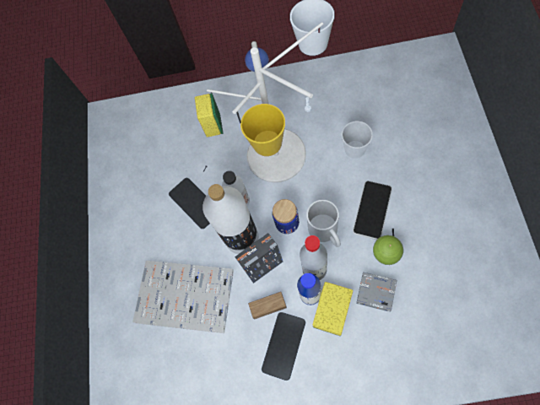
So how far away from us is the box located at (376, 292) in this picture?
Answer:
Looking through the camera, the box located at (376, 292) is about 109.6cm away.
How far away does the block located at (267, 305) sit from the point where this was shot?
Answer:
Relative to the camera, the block located at (267, 305) sits at a depth of 110.4cm.
Would the spot at pixel (472, 350) be farther from the viewpoint than the spot at pixel (119, 104)? Return a boolean.
Answer:
false
Depth estimate for the jar located at (285, 216), please.
Answer:
The range from the camera to the jar located at (285, 216) is 111.0cm.
Report the depth value at the spot at pixel (180, 207).
Answer:
From where the picture was taken, the spot at pixel (180, 207) is about 124.6cm away.
Please estimate how far the jar located at (285, 216) lies from the block located at (267, 305).
Answer:
The vector from the jar located at (285, 216) to the block located at (267, 305) has a length of 21.2cm.
